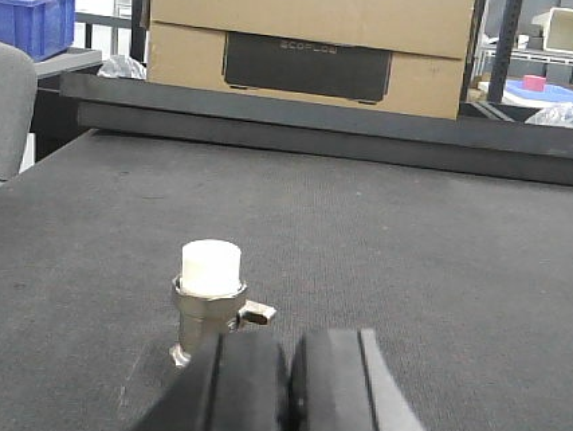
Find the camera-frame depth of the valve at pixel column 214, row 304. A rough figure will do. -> roughly 36 cm
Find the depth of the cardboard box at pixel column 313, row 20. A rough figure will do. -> roughly 88 cm
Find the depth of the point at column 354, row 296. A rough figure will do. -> roughly 53 cm
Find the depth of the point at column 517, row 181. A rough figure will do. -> roughly 93 cm
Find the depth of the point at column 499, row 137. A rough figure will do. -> roughly 93 cm
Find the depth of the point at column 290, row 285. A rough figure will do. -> roughly 54 cm
